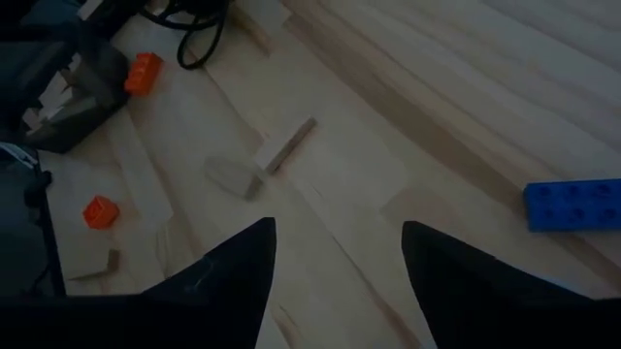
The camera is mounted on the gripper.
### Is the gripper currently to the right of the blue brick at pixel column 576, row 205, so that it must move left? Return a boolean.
false

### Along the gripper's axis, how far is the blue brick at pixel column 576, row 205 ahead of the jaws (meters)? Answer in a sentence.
Along the tool axis, the blue brick at pixel column 576, row 205 sits beyond the tool tip by 0.094 m.

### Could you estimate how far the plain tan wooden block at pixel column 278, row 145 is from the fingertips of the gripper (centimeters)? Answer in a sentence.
From the fingertips, the distance to the plain tan wooden block at pixel column 278, row 145 comes to 23.6 cm.

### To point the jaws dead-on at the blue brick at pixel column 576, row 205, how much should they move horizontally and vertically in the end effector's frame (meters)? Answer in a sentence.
In the gripper frame, pointing the fingers straight at the blue brick at pixel column 576, row 205 calls for a shift of 0.167 m right and 0.037 m down.

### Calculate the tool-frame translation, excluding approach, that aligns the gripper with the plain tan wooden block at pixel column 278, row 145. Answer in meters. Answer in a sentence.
Aligning the claw with the plain tan wooden block at pixel column 278, row 145 in the gripper frame takes 0.047 m left and 0.032 m down.

